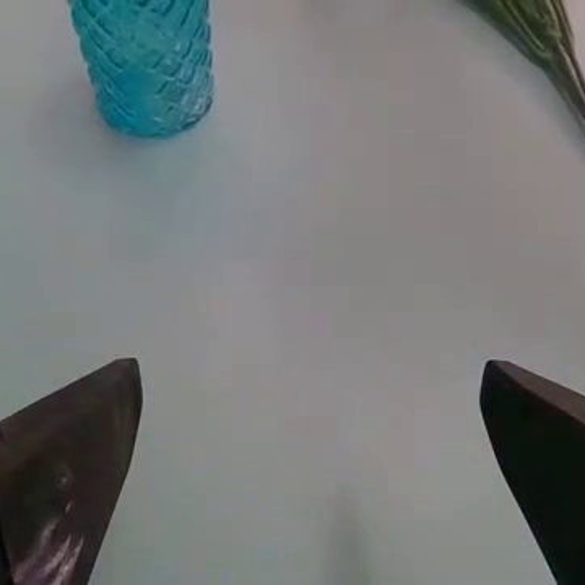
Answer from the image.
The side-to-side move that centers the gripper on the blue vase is 0.055 meters left.
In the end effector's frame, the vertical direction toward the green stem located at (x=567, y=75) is up.
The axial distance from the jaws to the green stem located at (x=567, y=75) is 0.189 meters.
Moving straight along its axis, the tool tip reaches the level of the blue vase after 0.117 meters.
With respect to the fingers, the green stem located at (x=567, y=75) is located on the right.
